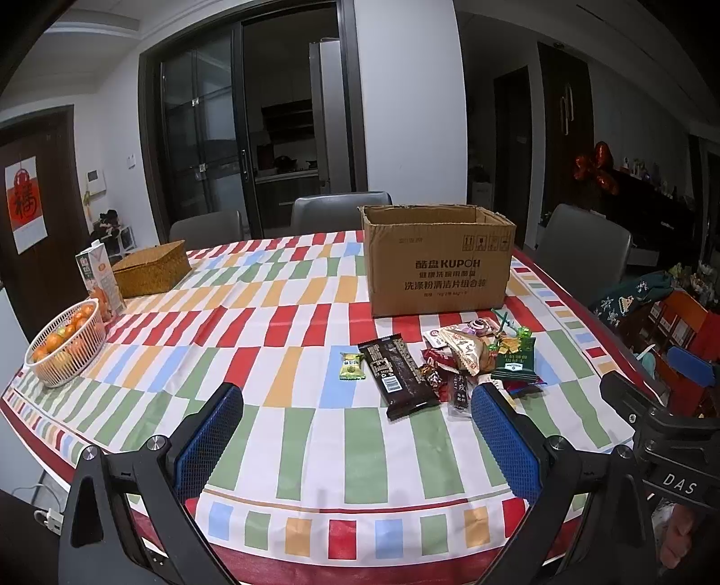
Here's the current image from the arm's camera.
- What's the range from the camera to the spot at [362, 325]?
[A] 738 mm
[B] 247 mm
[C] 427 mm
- C
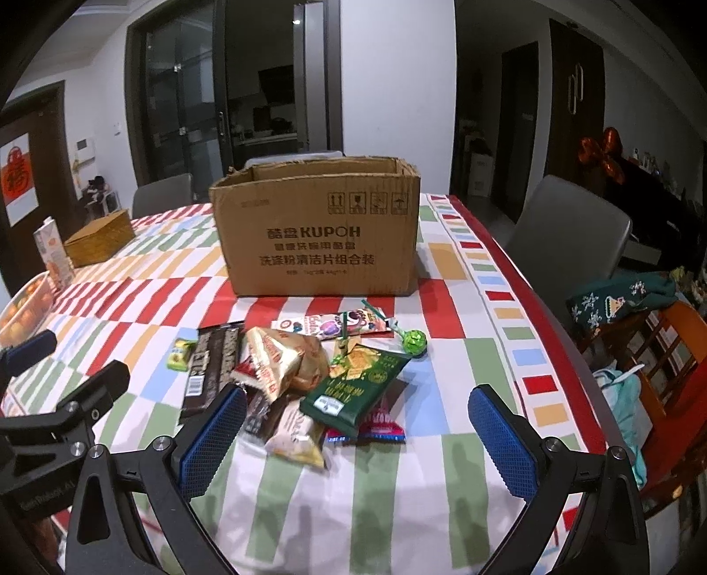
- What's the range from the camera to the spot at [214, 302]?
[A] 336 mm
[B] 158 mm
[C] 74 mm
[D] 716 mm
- A
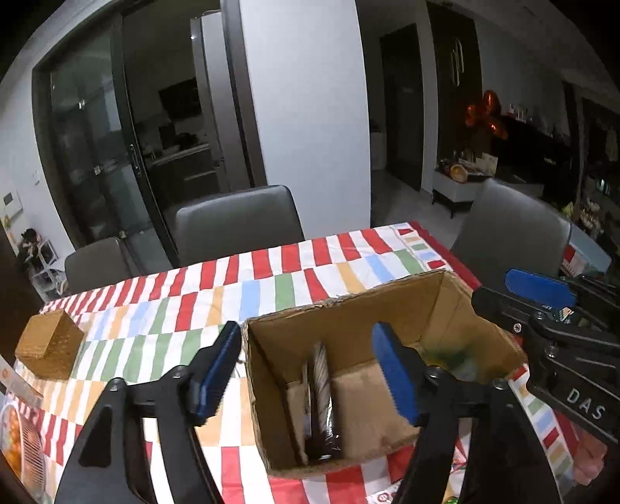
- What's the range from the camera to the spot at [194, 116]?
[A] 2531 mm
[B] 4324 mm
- A
